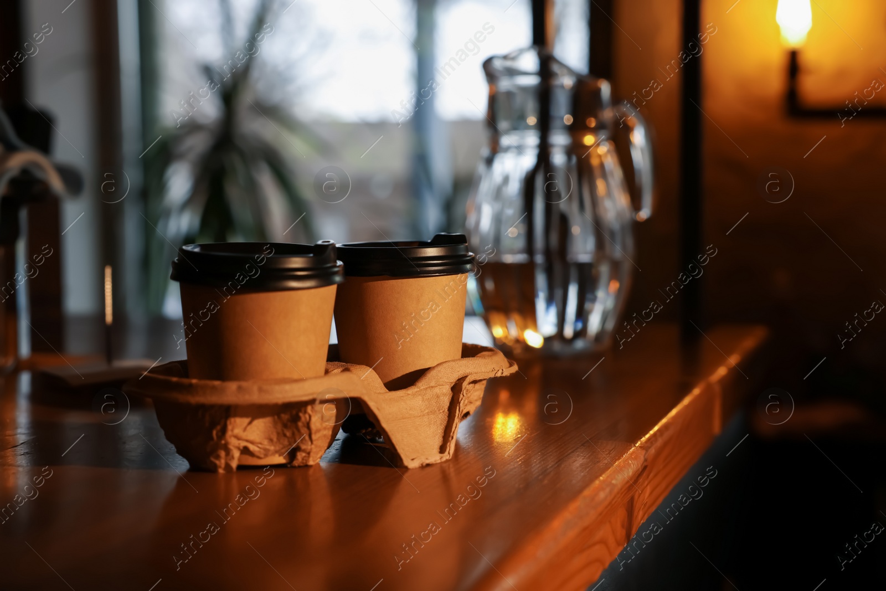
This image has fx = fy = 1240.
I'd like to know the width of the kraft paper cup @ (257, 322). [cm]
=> 7.5 centimetres
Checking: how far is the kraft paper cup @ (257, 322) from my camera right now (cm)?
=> 62.1 centimetres
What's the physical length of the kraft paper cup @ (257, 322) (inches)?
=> 4.4 inches
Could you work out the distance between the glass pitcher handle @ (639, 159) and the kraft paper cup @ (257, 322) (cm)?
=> 57.0 centimetres
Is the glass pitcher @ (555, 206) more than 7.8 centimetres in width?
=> yes
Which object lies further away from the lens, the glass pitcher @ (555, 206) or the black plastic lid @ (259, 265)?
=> the glass pitcher
